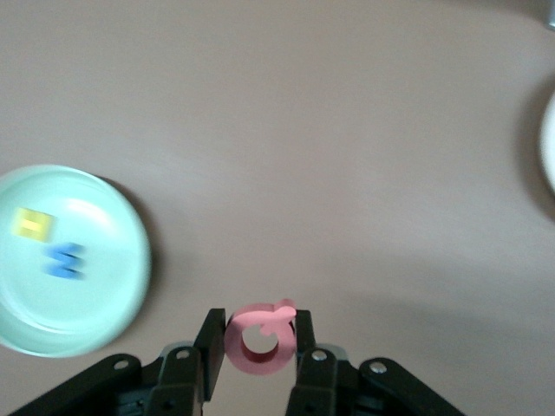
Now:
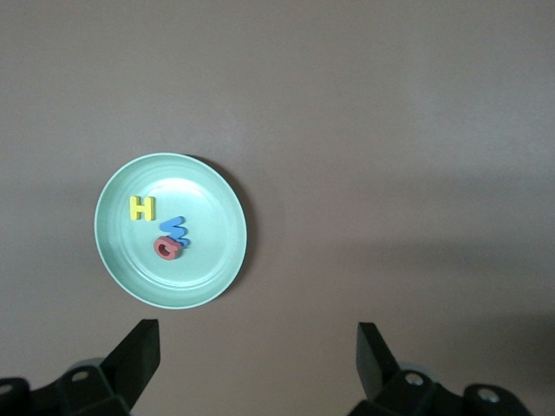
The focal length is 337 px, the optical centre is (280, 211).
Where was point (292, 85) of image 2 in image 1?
[235, 130]
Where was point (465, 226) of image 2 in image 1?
[388, 320]
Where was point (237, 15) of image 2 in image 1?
[194, 47]
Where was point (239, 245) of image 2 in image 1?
[134, 292]
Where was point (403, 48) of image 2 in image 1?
[355, 121]
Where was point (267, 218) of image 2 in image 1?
[175, 267]
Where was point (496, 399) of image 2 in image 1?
on the gripper
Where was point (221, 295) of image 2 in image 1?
[101, 347]
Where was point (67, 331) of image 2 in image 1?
out of view
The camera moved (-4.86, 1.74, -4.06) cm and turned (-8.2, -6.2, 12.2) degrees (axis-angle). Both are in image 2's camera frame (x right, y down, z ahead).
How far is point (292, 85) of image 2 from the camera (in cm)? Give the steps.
Same point in image 1: (235, 130)
Lens distortion: small
Corrected for the turn = (235, 130) rotated by (8.2, 6.2, -12.2) degrees = (249, 86)
Parallax in x = 249 - 292 = -43 px
Pixels from centre = 249 - 280 = -31 px
Depth = (focal length · move right - pixels from centre · move ahead) / parallax = (337 · (-4.86) - (-31) · (-4.06)) / (-43) = (-1637.82 - 125.86) / (-43) = -1763.68 / (-43) = 41.0 cm
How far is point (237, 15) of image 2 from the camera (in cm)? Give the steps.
Same point in image 1: (194, 47)
Lens distortion: small
Corrected for the turn = (194, 47) rotated by (8.2, 6.2, -12.2) degrees = (187, 9)
Parallax in x = 187 - 237 = -50 px
Pixels from centre = 187 - 280 = -93 px
Depth = (focal length · move right - pixels from centre · move ahead) / parallax = (337 · (-4.86) - (-93) · (-4.06)) / (-50) = (-1637.82 - 377.58) / (-50) = -2015.4 / (-50) = 40.3 cm
